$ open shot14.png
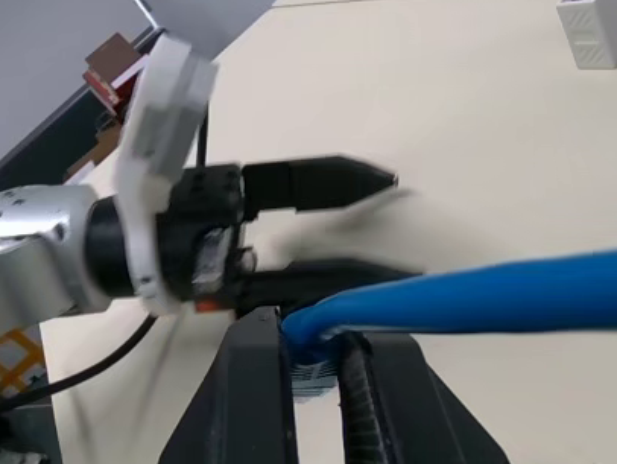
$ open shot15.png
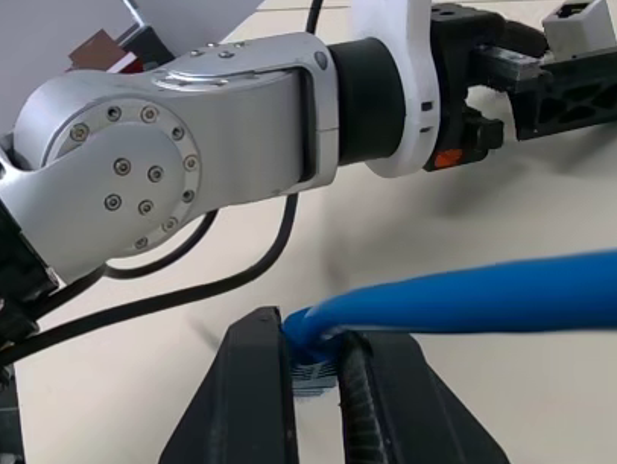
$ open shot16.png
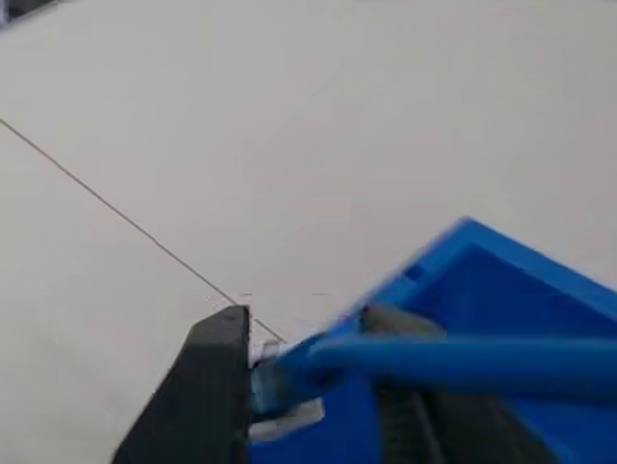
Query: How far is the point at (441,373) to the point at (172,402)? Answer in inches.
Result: 1.2 in
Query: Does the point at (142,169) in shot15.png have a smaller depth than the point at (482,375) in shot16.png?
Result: no
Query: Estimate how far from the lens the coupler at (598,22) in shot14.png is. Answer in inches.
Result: 12.0 in
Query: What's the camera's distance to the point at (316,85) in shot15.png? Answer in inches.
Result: 8.9 in
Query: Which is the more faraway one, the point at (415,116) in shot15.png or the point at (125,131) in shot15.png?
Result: the point at (415,116) in shot15.png
